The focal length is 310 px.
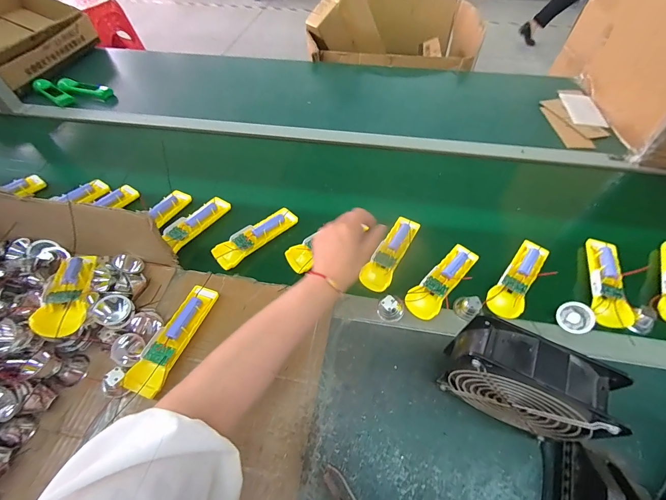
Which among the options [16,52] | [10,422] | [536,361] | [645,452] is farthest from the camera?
[16,52]

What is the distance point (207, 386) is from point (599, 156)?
2.799ft

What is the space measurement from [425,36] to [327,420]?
143.4cm

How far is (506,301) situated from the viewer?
47.0cm

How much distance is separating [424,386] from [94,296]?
0.451m

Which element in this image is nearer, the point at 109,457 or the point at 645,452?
the point at 109,457

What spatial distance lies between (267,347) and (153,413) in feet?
0.354

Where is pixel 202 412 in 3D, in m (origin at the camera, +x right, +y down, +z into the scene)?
(-0.111, 0.138, 0.263)

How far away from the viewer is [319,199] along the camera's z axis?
0.845 m

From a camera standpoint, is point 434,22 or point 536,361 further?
point 434,22

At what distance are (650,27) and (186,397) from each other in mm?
1008

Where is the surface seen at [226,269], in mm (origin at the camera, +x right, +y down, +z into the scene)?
(-175, 31, 506)

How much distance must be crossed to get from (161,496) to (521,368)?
31.0 cm

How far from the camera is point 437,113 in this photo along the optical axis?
0.793 m

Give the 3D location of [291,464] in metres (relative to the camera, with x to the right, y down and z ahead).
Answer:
(-0.048, 0.246, 0.356)

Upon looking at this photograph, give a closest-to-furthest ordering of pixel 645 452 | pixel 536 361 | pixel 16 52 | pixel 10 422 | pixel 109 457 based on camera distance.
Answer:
pixel 109 457 → pixel 536 361 → pixel 10 422 → pixel 645 452 → pixel 16 52

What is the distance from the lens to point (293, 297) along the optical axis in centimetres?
35.5

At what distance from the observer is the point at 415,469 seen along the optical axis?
0.360m

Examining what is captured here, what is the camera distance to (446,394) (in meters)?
0.410

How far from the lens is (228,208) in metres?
0.594

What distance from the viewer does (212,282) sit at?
48.3 centimetres

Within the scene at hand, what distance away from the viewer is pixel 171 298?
471 mm

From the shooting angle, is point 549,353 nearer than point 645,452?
Yes
